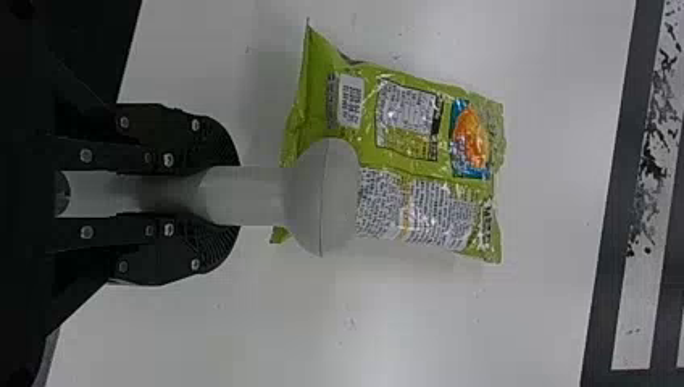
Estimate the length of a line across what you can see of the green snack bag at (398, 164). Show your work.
True size ~ 13.5 cm
Edge pixels: (384, 237), (417, 78)
Size in the image = sqrt((417 - 384)**2 + (237 - 78)**2) = 162 px
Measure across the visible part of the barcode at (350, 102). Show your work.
True size ~ 3.8 cm
Edge pixels: (349, 126), (352, 77)
Size in the image = sqrt((352 - 349)**2 + (126 - 77)**2) = 49 px
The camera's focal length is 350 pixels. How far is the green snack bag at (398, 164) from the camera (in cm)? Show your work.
Distance = focal length * true size / size in the image = 350 * 13.5 / 162 = 29.2 cm
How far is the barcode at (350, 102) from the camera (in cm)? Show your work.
Distance = focal length * true size / size in the image = 350 * 3.8 / 49 = 27.1 cm
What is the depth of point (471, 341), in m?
0.391
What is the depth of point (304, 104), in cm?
26.3
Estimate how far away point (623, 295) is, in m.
1.906
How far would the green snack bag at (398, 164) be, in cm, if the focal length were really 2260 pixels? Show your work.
Distance = focal length * true size / size in the image = 2260 * 13.5 / 162 = 188.3 cm
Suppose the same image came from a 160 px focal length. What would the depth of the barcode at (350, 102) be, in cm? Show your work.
Distance = focal length * true size / size in the image = 160 * 3.8 / 49 = 12.4 cm
